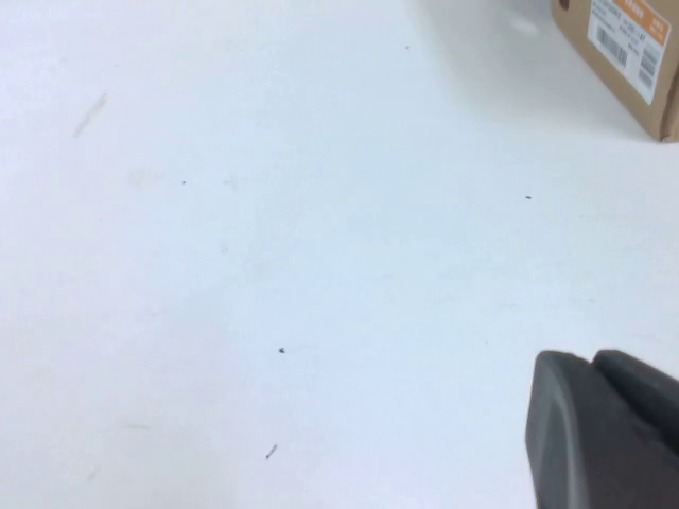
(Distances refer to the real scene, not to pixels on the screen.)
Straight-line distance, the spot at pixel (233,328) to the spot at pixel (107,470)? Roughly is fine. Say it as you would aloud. Seven centimetres.
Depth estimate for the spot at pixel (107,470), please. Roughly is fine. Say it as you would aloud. Twenty-five centimetres.
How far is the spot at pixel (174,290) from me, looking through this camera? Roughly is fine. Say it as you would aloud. Thirty centimetres.
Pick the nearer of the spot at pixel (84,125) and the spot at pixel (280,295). The spot at pixel (280,295).
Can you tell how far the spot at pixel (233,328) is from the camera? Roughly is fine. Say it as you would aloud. Twenty-eight centimetres.
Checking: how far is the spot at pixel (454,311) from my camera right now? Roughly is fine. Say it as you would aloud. Twenty-eight centimetres.
